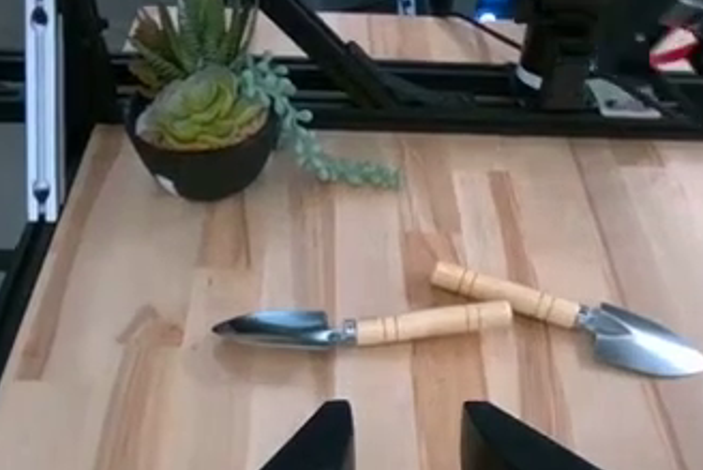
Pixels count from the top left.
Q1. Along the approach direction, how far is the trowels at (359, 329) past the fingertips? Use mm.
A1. 283 millimeters

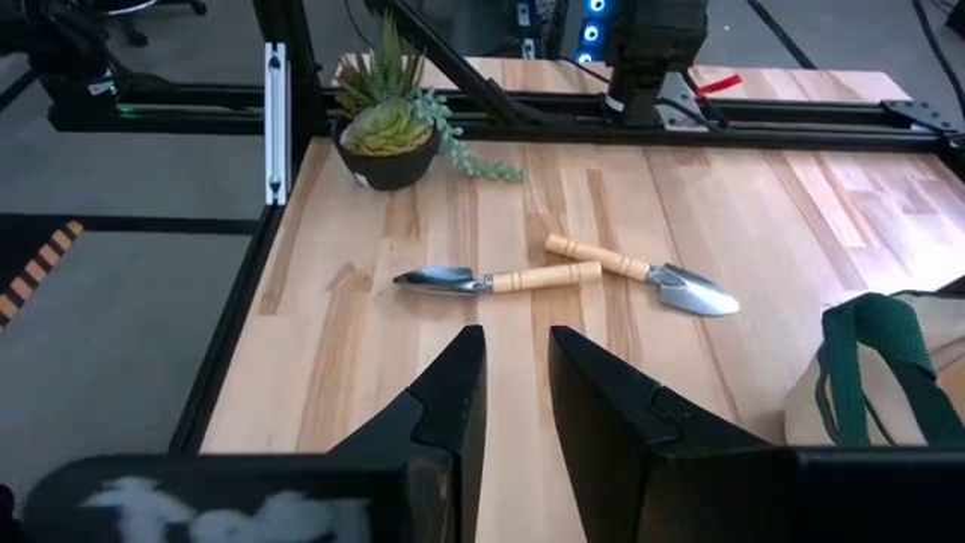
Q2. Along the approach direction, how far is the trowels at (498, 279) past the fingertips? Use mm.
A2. 287 millimeters

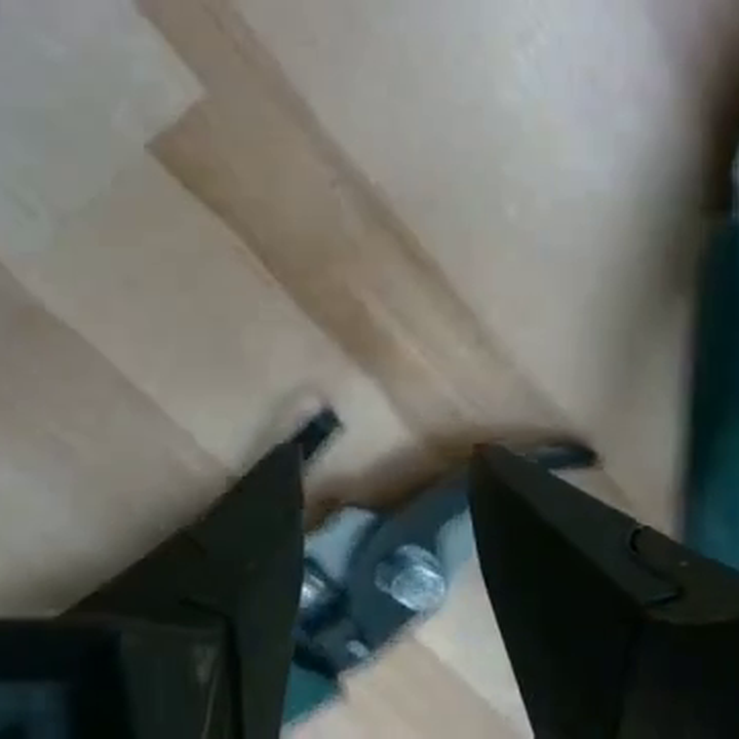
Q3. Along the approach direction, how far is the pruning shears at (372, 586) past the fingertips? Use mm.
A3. 21 millimeters

